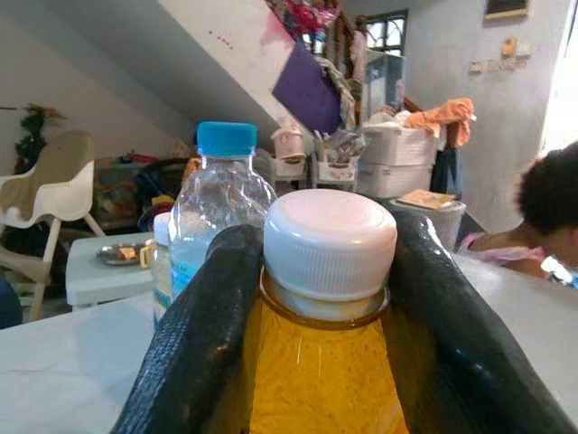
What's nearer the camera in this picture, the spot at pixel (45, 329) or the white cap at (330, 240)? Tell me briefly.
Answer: The white cap at (330, 240) is nearer the lens.
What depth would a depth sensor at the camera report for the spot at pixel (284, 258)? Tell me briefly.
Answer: Depth: 7.1 centimetres.
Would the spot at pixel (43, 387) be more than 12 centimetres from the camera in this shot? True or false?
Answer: true
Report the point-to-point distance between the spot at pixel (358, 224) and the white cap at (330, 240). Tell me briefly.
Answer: About 0.8 centimetres.
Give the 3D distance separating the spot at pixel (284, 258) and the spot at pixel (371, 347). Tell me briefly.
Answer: Close to 2.9 centimetres.
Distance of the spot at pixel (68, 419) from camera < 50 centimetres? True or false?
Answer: true
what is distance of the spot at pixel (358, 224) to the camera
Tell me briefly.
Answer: Somewhere near 7.2 centimetres.
